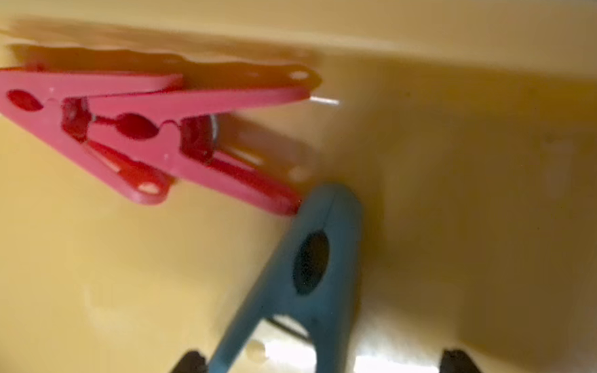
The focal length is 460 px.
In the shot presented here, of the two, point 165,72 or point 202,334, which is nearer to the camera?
point 165,72

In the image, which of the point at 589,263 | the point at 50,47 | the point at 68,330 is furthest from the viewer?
the point at 68,330

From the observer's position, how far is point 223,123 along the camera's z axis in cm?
11.2

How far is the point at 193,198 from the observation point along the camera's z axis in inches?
4.75

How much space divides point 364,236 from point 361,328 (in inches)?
0.85

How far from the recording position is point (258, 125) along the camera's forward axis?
0.361 feet

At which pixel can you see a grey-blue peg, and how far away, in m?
(329,325), 0.100 m

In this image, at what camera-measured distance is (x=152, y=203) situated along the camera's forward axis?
0.121 metres

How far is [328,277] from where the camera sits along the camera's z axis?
100mm

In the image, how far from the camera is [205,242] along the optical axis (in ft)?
0.403

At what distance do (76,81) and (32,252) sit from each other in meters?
0.060

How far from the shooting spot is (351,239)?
103mm

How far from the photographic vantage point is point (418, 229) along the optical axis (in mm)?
105

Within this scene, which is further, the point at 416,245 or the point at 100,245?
the point at 100,245

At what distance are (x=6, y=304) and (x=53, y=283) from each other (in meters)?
0.021

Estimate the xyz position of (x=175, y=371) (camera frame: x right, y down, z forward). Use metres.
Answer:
(-0.025, 0.034, 0.099)

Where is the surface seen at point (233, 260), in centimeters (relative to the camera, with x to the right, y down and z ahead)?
(-1.6, 1.7, 12.2)

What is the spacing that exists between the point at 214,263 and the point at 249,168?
27mm
